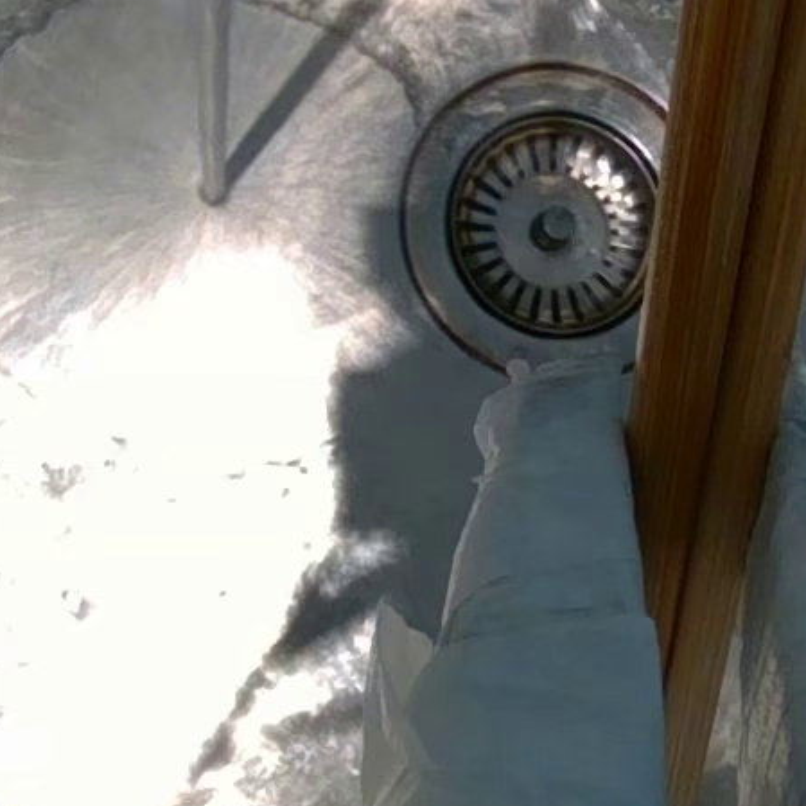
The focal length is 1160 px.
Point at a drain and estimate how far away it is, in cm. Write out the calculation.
Pixel: (528, 183)
Opposite edges: (515, 358), (541, 66)
Size in pixels = √((541 - 515)² + (358 - 66)²) = 293 px
True size ≈ 11.3 cm
Distance from the camera = focal length · true size / size in pixels = 1160 · 11.3 / 293 = 44.7 cm
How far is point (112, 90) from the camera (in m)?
0.404
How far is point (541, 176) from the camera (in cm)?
43.9
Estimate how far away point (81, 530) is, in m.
0.394
